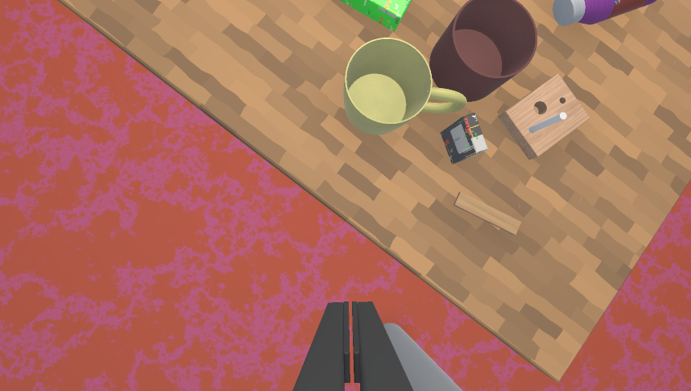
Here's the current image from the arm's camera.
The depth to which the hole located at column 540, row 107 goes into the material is 15 mm.
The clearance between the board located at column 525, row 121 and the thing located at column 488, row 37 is 23 mm.
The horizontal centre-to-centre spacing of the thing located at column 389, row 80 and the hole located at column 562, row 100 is 184 mm.
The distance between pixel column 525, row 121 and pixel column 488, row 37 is 95 mm.
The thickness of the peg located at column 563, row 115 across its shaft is 6 mm.
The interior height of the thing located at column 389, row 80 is 67 mm.
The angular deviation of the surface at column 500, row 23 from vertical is 0 degrees.
